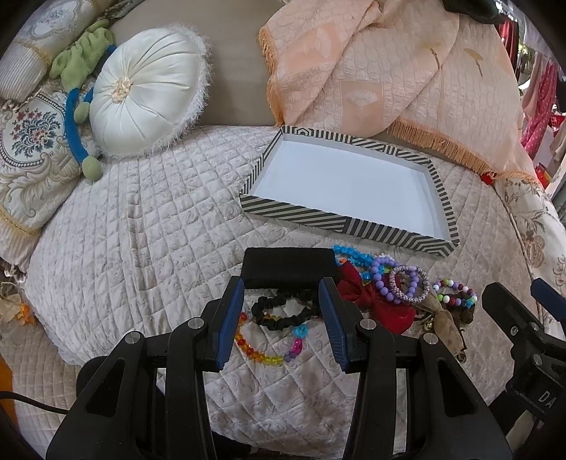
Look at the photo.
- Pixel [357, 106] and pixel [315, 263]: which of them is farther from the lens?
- Pixel [357, 106].
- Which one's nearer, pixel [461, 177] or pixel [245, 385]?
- Pixel [245, 385].
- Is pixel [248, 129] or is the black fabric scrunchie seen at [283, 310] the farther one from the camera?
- Pixel [248, 129].
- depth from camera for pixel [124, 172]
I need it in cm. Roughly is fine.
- About 40 centimeters.
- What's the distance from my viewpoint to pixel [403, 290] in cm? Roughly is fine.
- About 22 centimeters.
